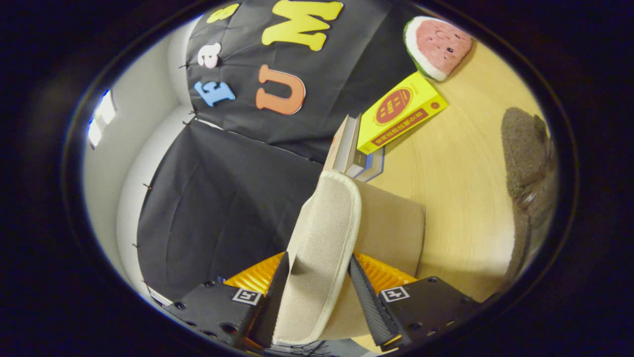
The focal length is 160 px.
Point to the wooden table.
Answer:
[460, 188]

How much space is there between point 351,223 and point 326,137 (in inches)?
32.91

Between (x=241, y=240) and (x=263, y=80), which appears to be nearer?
(x=263, y=80)

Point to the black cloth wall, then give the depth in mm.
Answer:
(223, 198), 965 mm

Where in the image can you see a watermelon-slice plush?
(435, 47)

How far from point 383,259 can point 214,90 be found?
1384mm

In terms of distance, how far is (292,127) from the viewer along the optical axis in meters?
0.913

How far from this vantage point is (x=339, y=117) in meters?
0.748

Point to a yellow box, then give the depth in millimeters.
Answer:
(398, 111), 302 millimeters

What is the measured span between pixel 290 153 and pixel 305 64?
0.705 m

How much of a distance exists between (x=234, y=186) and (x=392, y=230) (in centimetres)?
108.8

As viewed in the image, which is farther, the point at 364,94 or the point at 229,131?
the point at 229,131

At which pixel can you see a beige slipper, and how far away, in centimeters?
(324, 218), 13.2 centimeters

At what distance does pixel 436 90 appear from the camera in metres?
0.210

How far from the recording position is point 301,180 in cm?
105.4

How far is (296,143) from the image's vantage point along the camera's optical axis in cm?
102.2

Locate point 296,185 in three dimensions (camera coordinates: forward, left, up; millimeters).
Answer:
(1043, 166, -32)

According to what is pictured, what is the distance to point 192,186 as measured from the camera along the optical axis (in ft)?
3.087

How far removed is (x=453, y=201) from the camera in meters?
0.157

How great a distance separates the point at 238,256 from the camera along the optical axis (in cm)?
85.2

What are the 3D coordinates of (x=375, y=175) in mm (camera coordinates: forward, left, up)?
(415, -145, 19)

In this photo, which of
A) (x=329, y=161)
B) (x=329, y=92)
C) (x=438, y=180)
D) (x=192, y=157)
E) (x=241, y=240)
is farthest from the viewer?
(x=192, y=157)
